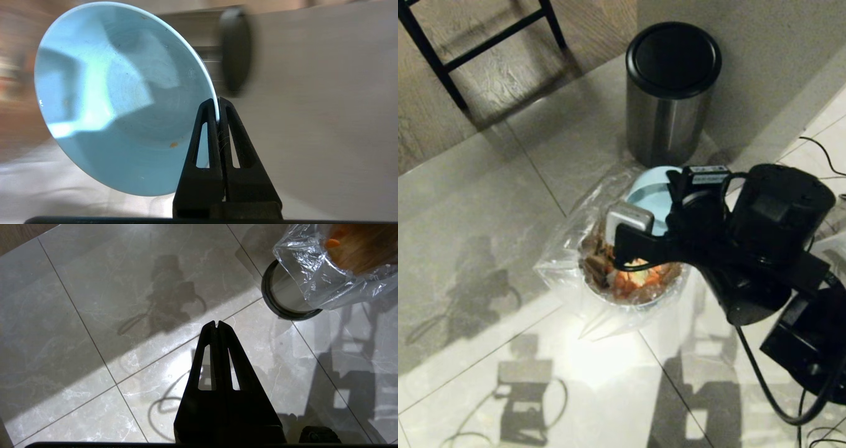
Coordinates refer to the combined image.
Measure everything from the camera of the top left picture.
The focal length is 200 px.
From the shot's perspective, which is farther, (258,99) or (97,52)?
(258,99)

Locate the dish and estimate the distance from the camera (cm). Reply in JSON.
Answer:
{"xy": [118, 103], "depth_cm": 17.2}

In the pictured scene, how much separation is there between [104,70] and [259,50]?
53.4cm

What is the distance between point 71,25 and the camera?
0.386 feet

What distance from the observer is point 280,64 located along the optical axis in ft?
1.782

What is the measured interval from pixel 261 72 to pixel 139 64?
0.461m

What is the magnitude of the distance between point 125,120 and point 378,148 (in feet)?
1.416

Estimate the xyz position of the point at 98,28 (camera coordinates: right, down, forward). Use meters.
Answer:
(-0.065, -0.055, 0.128)

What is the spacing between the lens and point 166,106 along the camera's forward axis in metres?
0.169

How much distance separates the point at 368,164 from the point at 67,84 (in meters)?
0.462

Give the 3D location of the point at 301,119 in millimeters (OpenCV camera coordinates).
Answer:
(225, 12, 442)

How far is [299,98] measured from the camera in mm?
468

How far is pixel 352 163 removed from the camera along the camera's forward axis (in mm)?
362

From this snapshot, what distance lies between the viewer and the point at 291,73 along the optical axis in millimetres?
512

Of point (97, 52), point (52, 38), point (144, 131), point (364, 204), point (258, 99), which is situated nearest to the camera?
point (52, 38)

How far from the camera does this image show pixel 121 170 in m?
0.162

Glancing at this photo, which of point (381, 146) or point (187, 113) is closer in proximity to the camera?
point (187, 113)

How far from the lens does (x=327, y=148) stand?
1.283 feet
